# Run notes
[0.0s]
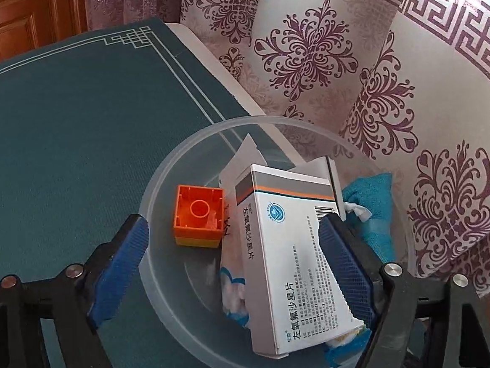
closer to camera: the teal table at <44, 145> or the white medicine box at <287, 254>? The white medicine box.
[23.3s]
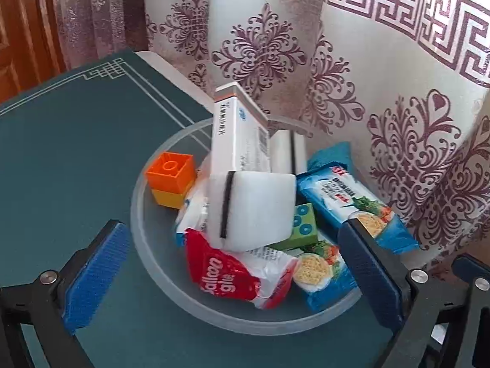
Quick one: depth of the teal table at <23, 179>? 0.234 m.
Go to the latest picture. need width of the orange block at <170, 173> 0.042 m.
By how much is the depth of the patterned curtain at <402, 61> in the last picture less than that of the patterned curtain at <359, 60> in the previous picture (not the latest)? 0.104 m.
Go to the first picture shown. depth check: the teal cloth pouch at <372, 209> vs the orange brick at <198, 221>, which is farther The teal cloth pouch.
